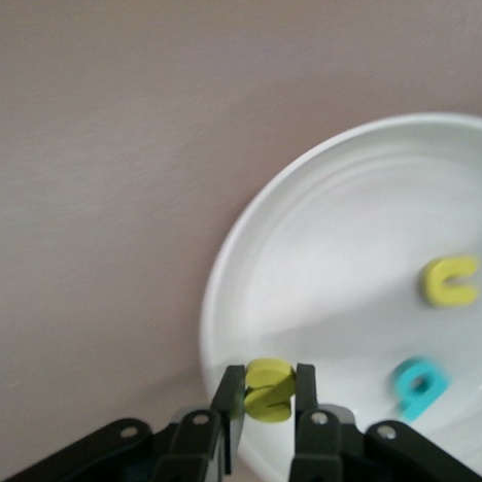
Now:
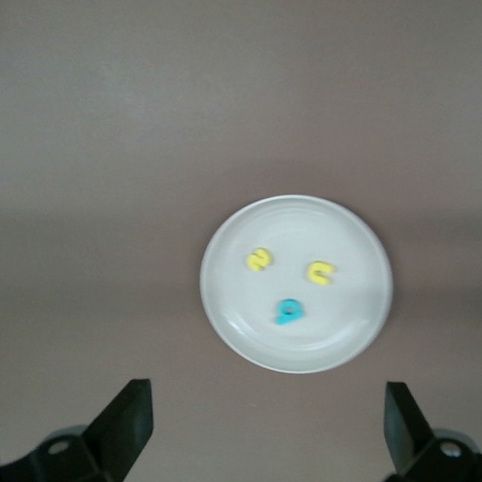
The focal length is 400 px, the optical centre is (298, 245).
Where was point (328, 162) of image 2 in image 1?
[382, 51]
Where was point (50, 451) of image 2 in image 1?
on the gripper
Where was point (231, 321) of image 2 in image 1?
hidden
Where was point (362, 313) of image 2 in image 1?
out of view
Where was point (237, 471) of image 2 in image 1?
out of view
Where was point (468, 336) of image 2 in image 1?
out of view
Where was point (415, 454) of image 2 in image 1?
on the gripper
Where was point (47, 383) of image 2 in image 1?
out of view
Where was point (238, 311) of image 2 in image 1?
hidden
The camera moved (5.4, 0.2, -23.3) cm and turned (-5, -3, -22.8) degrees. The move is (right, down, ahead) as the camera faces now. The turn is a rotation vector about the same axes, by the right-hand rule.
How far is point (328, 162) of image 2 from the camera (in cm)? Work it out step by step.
Same point in image 1: (382, 51)
Lens distortion: small
Corrected for the turn = (382, 51) rotated by (5, 3, 22.8) degrees = (488, 59)
Parallax in x = 488 − 328 = 160 px
Pixels from centre = 488 − 298 = 190 px
Depth = (focal length × move right − pixels from centre × move ahead) / parallax = (400 × 5.4 − 190 × (-23.3)) / 160 = (2160 − (-4427)) / 160 = 6587 / 160 = 41.2 cm
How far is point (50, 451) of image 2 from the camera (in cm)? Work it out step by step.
Same point in image 1: it moves with the camera, so can't triangulate
Depth by eye ≈ 10.3 cm
